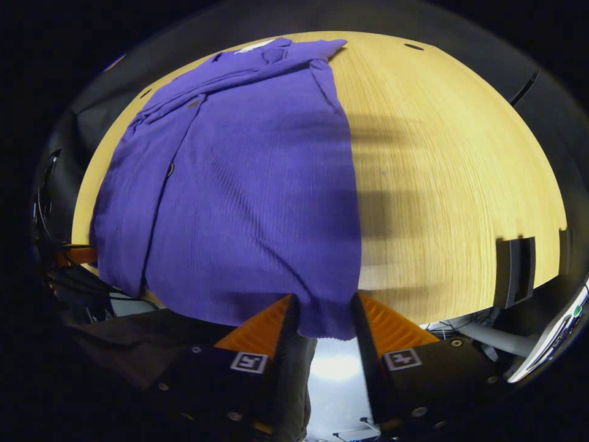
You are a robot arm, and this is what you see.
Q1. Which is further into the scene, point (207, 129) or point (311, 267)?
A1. point (207, 129)

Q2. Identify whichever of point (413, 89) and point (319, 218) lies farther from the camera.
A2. point (413, 89)

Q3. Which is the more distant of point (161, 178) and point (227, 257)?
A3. point (161, 178)

